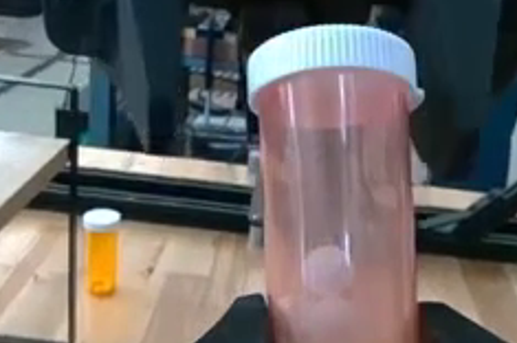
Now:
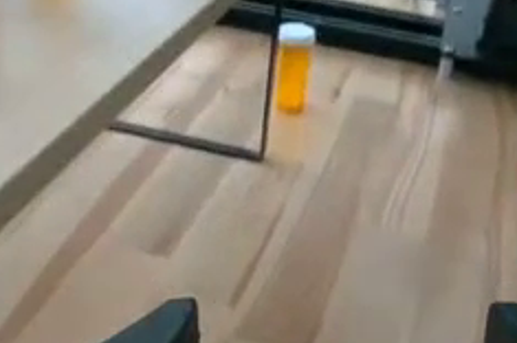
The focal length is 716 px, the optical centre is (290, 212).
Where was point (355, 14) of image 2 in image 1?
[168, 188]
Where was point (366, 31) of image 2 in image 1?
[178, 205]
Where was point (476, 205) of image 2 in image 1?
out of view
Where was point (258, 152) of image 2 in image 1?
out of view
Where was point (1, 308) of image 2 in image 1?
out of view
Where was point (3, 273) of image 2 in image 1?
out of view
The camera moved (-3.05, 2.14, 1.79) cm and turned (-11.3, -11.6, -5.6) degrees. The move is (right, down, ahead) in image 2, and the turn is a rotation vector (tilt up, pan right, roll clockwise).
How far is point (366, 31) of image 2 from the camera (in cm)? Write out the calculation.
Match in image 1: (178, 205)
Lens distortion: small
Corrected for the turn = (178, 205) rotated by (11.3, 11.6, 5.6) degrees = (331, 58)
Parallax in x = 331 − 366 = -35 px
Pixels from centre = 331 − 290 = 41 px
Depth = (focal length × move right − pixels from centre × move ahead) / parallax = (716 × (-3.05) − 41 × 1.79) / (-35) = (-2183.8 − 73.39) / (-35) = -2257.19 / (-35) = 64.5 cm
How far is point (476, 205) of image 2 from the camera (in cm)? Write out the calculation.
Match in image 1: out of view, so can't triangulate
Depth ≈ 46.5 cm
